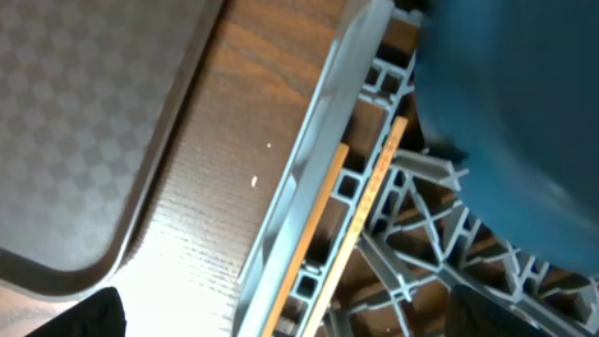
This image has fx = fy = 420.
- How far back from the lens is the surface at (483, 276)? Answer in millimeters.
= 271
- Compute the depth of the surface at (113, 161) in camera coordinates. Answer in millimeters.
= 261
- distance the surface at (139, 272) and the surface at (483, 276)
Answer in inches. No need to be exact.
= 9
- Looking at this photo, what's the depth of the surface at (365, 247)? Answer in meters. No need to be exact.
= 0.25
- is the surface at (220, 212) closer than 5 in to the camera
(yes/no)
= no
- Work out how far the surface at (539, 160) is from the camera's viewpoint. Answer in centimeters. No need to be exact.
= 17
